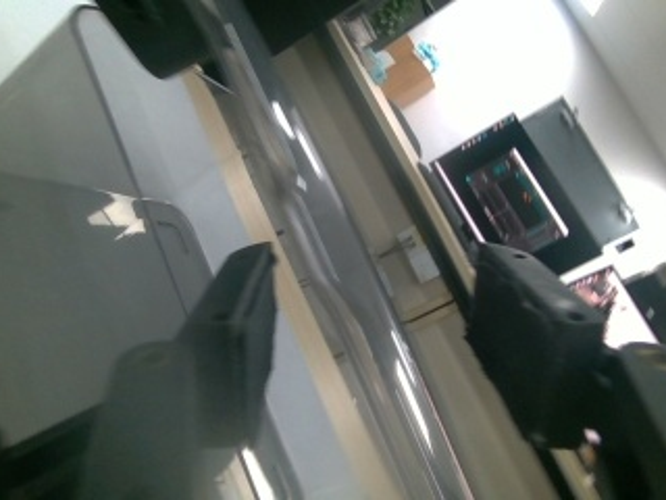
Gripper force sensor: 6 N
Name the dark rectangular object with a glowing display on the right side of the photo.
It looks like a computer monitor.
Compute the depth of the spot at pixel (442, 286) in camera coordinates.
around 4.6 feet
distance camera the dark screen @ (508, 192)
around 5.4 feet
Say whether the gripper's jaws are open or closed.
The gripper's jaws are open.
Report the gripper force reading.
The gripper force sensor reads 6 N.
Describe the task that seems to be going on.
The task isn't clear, but the open gripper is near a shiny grey surface and isn't visibly holding anything.
